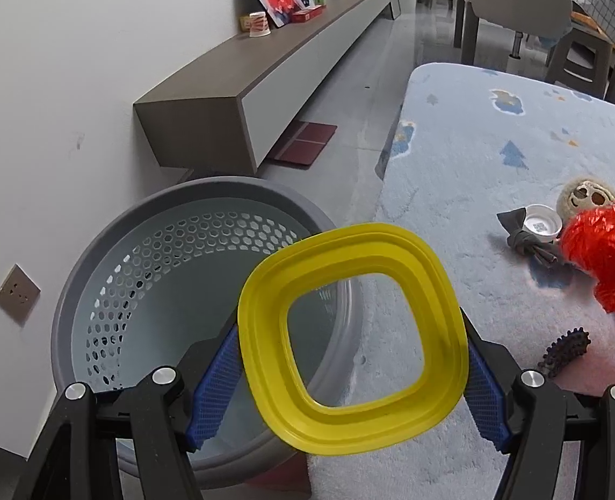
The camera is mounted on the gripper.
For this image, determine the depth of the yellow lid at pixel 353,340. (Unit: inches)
roughly 7.8 in
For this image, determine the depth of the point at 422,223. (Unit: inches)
roughly 10.5 in
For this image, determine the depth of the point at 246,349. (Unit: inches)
roughly 4.0 in
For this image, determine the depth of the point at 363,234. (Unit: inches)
roughly 4.3 in
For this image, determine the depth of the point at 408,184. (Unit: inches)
roughly 11.8 in
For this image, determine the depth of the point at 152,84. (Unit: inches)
roughly 28.6 in
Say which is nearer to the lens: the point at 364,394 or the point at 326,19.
the point at 364,394
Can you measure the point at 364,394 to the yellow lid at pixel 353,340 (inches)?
roughly 1.4 in
